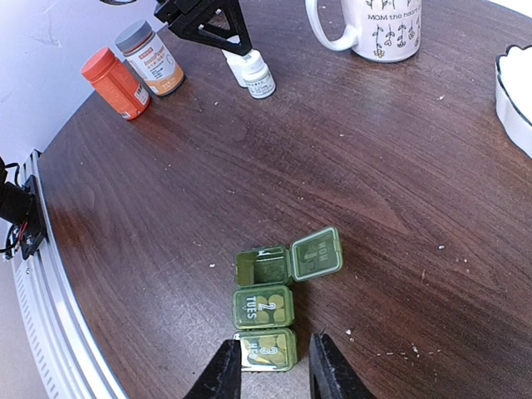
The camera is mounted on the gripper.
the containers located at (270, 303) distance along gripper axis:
0.071 m.
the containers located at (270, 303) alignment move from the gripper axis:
0.001 m left and 0.047 m down.
